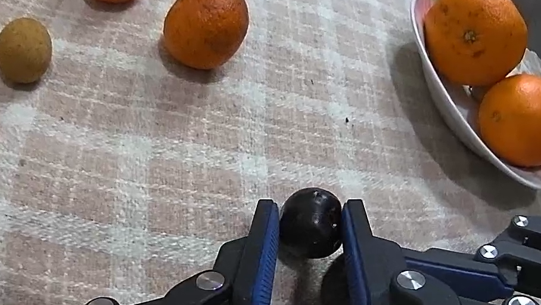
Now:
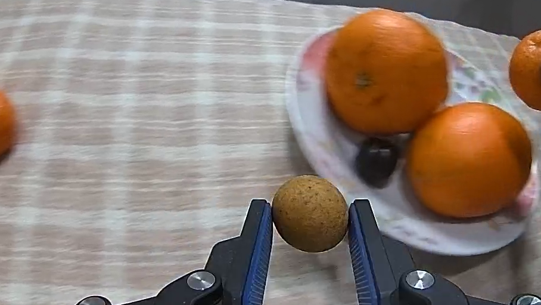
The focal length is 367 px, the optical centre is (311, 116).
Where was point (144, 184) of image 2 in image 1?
[280, 67]
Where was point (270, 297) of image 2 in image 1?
[387, 188]
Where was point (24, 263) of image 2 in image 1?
[146, 113]
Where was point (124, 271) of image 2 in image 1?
[263, 140]
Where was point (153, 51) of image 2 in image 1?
out of view
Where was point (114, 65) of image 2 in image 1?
out of view
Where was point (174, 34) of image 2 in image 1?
out of view
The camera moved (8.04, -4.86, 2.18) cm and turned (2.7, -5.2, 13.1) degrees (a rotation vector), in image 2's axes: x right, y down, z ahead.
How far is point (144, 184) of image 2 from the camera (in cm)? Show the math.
In image 1: (280, 67)
Lens distortion: too large to triangulate
Depth by eye ≈ 16.9 cm
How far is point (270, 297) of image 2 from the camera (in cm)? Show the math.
In image 1: (387, 188)
Lens distortion: too large to triangulate
Depth by eye ≈ 15.1 cm
